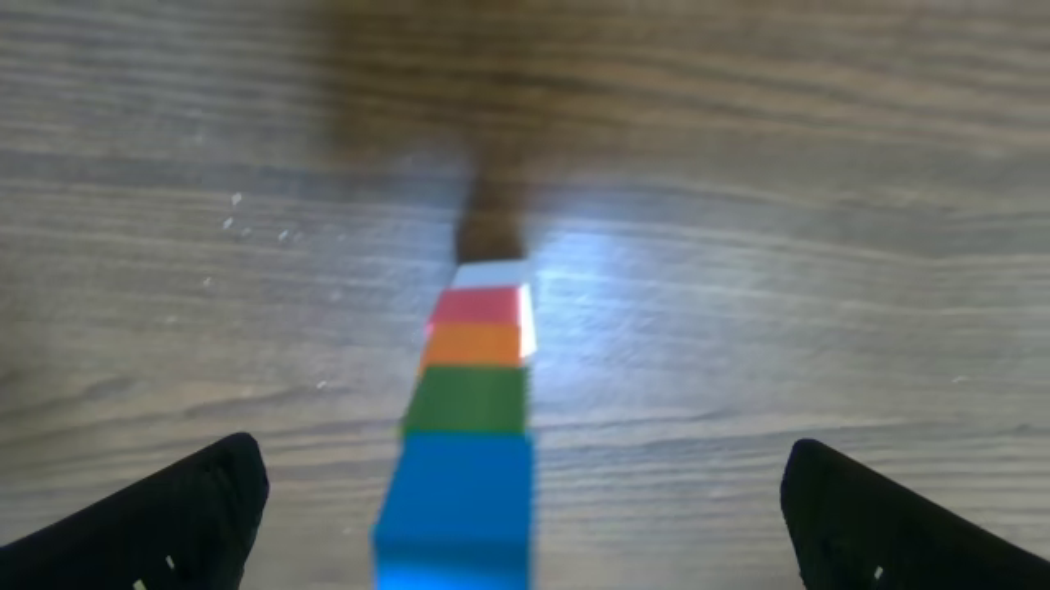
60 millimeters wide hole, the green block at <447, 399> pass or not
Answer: Yes
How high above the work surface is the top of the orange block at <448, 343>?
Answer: 73 millimeters
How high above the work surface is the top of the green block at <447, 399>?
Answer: 94 millimeters
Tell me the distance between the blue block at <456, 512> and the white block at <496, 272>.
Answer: 105 millimeters
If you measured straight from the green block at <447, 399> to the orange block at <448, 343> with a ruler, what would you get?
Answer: 22 millimeters
